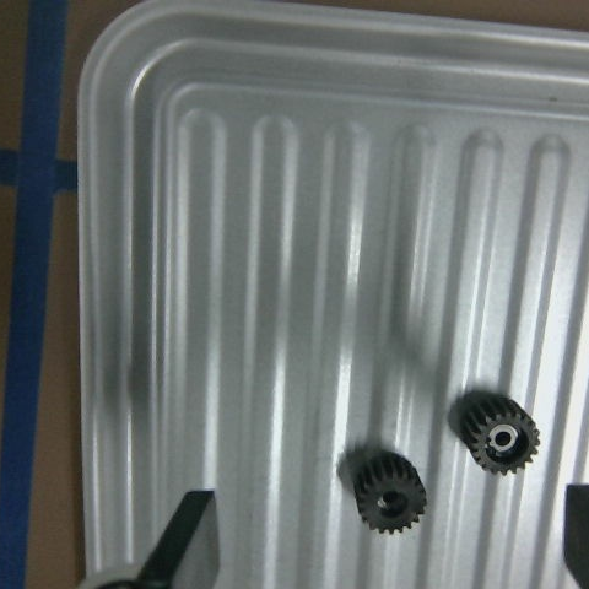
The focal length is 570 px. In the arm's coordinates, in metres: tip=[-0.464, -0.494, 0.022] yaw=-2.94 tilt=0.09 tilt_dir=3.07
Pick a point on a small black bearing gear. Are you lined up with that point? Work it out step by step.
Small black bearing gear: pixel (389, 491)
Spot straight below the gripper: (380, 480)
Gap right in the picture: about 0.003 m
Gap up in the picture: about -0.007 m
Picture right, in the arm's axes = (cos(yaw), sin(yaw)) = (cos(-2.94), sin(-2.94)) = (-0.980, -0.200)
Picture up, in the arm's axes = (-sin(yaw), cos(yaw)) = (0.200, -0.980)
Move = gap right * picture right + gap up * picture up = 0.003 * (-0.980, -0.200) + (-0.007) * (0.200, -0.980) = (-0.004, 0.006) m
Goal = tip + move = (-0.464, -0.494) + (-0.004, 0.006) = (-0.468, -0.488) m
Length of the move = sqrt((-0.004)^2 + 0.006^2) = 0.007 m
Lined up (within 0.02 m)? 0.007 < 0.02, so yes
